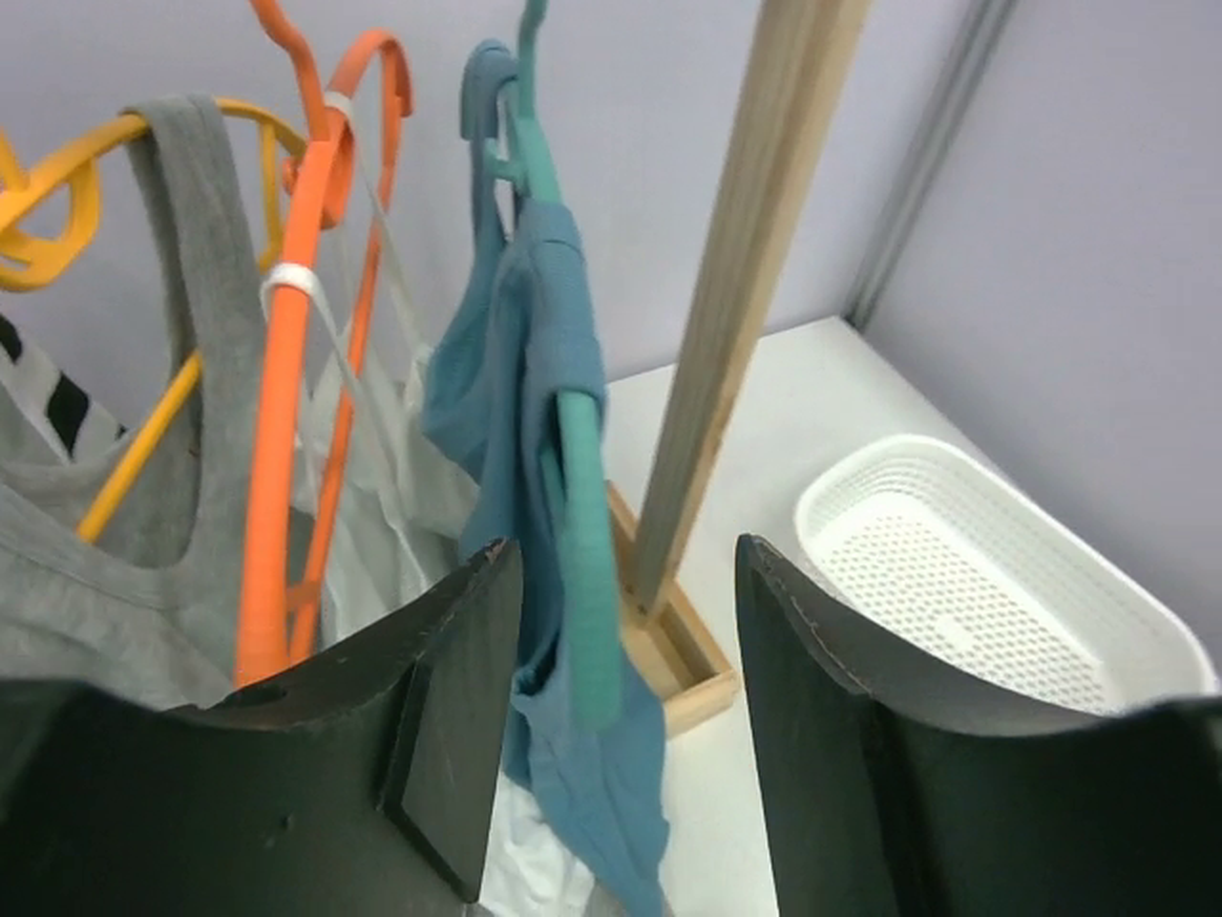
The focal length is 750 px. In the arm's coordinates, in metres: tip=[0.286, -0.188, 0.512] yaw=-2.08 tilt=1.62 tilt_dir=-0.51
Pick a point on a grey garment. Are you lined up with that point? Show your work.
Grey garment: pixel (128, 612)
Where the gripper would land, going straight down: below the image
Gap right in the image ~ -0.148 m
Gap up in the image ~ 0.036 m
Image right, in the arm's axes = (cos(yaw), sin(yaw)) = (cos(-2.08), sin(-2.08)) = (-0.487, -0.873)
Image up, in the arm's axes = (-sin(yaw), cos(yaw)) = (0.873, -0.487)
Move = gap right * image right + gap up * image up = -0.148 * (-0.487, -0.873) + 0.036 * (0.873, -0.487) = (0.104, 0.112) m
Goal = tip + move = (0.286, -0.188) + (0.104, 0.112) = (0.390, -0.076) m
Length of the move = sqrt(0.104**2 + 0.112**2) = 0.153 m
Lined up (within 0.02 m)? 0.153 >= 0.02, so no
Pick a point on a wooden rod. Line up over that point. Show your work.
Wooden rod: pixel (804, 42)
Where the gripper would land, going straight down: below the image
Gap right in the image ~ 0.072 m
Gap up in the image ~ 0.251 m
Image right, in the arm's axes = (cos(yaw), sin(yaw)) = (cos(-2.08), sin(-2.08)) = (-0.487, -0.873)
Image up, in the arm's axes = (-sin(yaw), cos(yaw)) = (0.873, -0.487)
Move = gap right * image right + gap up * image up = 0.072 * (-0.487, -0.873) + 0.251 * (0.873, -0.487) = (0.184, -0.185) m
Goal = tip + move = (0.286, -0.188) + (0.184, -0.185) = (0.470, -0.373) m
Length of the move = sqrt(0.184**2 + (-0.185)**2) = 0.261 m
Lined up to begin with (within 0.02 m)? 0.261 >= 0.02, so no
